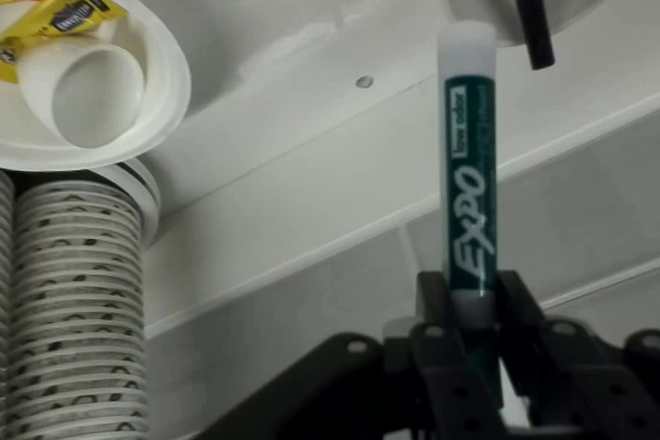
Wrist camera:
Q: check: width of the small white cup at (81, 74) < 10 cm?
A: yes
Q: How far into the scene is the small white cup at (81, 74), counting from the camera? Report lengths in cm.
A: Close to 32.0 cm.
